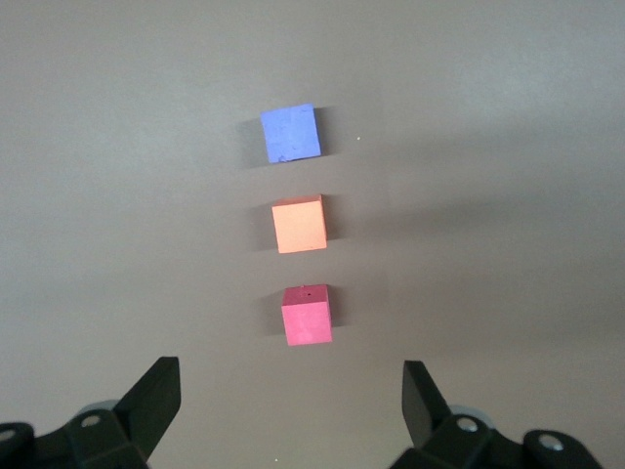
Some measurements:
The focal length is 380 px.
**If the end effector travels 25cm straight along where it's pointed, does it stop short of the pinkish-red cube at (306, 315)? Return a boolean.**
true

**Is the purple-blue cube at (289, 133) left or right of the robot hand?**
left

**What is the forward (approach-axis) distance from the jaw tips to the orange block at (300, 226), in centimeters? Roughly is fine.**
30

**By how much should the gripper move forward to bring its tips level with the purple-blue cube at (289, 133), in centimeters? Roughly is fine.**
29

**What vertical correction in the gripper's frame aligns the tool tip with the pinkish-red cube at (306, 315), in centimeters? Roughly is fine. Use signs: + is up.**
-7

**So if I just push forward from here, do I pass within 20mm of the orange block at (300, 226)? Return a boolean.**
false

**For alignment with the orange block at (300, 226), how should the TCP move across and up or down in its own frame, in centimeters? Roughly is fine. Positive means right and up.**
[-1, 5]

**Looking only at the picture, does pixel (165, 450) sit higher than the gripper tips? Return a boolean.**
false

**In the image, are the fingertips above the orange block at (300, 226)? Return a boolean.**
false

